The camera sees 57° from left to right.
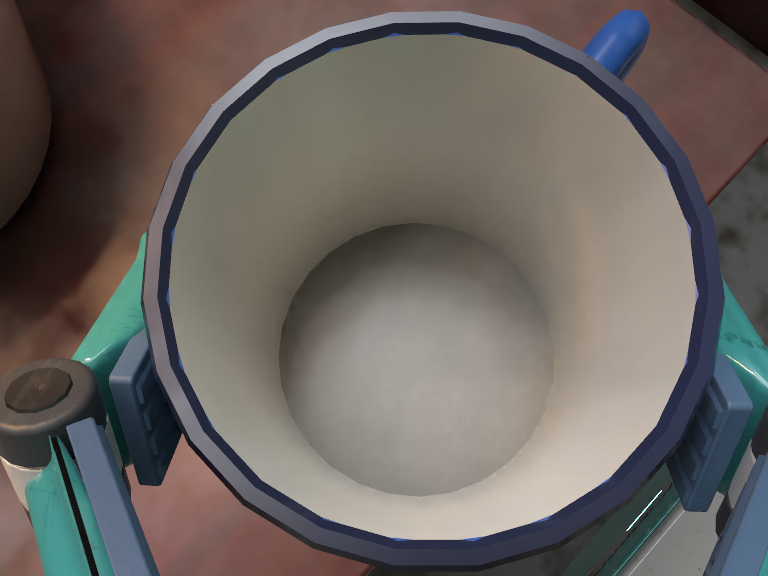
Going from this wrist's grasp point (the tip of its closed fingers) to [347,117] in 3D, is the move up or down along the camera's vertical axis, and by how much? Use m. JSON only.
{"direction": "up", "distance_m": 0.035}

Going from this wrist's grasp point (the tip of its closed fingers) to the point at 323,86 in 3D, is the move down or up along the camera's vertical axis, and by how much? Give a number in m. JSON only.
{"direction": "up", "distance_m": 0.037}

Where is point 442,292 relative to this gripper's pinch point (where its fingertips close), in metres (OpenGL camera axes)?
(0.008, 0.001, -0.051)

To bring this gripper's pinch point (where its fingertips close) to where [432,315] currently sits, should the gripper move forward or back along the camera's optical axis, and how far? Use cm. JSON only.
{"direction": "forward", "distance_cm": 5.0}

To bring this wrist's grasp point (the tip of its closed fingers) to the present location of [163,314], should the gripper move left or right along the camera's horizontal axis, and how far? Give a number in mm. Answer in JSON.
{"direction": "left", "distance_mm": 39}

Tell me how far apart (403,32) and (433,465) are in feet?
0.350

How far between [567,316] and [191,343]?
9.4 cm

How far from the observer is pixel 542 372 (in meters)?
0.182

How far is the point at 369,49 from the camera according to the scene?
0.116 metres

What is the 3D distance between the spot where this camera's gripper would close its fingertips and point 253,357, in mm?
43

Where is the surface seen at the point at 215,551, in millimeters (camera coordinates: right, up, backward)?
(-56, -88, -235)

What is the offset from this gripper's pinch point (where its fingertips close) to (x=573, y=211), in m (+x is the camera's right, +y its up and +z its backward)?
(0.031, 0.018, -0.007)

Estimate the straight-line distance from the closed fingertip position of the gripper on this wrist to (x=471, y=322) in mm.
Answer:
52

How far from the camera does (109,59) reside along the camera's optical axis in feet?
0.928

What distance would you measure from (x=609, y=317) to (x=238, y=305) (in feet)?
0.245

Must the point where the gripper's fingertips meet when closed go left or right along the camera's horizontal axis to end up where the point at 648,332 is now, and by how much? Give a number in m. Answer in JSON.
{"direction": "right", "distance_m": 0.037}

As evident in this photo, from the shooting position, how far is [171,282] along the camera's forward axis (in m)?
0.106

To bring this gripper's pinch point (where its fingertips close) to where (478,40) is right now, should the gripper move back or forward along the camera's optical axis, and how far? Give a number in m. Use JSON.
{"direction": "back", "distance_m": 0.022}

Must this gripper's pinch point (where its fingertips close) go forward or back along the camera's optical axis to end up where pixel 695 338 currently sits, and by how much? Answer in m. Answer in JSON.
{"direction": "back", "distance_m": 0.036}

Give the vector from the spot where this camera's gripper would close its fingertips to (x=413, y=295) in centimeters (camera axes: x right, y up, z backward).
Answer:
(0.0, 0.0, -5.1)
